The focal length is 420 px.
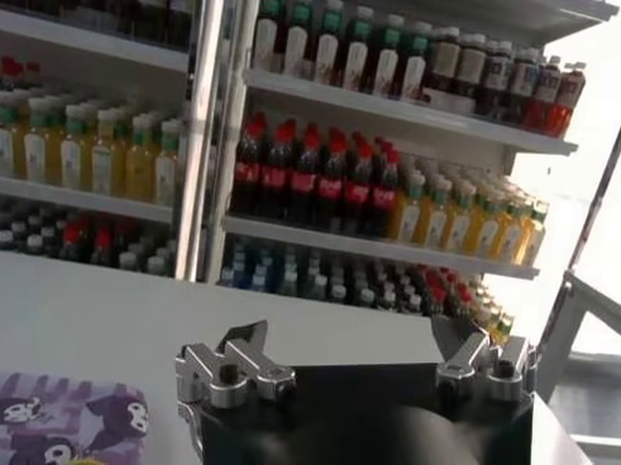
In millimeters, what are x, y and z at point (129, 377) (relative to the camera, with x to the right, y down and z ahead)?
(-151, 122, 358)

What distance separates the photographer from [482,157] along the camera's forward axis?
4.650ft

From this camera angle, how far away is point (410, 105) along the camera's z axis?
0.998 meters

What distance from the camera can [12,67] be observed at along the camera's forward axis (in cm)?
109.4

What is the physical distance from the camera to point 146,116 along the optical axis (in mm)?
1049

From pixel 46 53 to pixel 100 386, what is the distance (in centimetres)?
128.0

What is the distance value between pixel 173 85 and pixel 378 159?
69.2 cm

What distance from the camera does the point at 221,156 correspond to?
3.267 ft

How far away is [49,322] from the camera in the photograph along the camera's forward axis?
410 mm

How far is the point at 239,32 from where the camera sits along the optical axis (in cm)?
94.2

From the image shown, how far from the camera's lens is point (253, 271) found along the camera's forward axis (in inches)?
46.89

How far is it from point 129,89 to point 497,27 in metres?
1.147

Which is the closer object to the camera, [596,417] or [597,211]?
[597,211]

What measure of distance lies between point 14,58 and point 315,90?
0.919 meters

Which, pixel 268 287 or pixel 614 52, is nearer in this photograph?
pixel 268 287

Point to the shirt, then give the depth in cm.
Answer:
(47, 423), 29.1 cm

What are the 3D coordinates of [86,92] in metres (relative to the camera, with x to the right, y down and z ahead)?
(-0.632, -0.396, 1.219)

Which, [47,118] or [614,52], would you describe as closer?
[47,118]
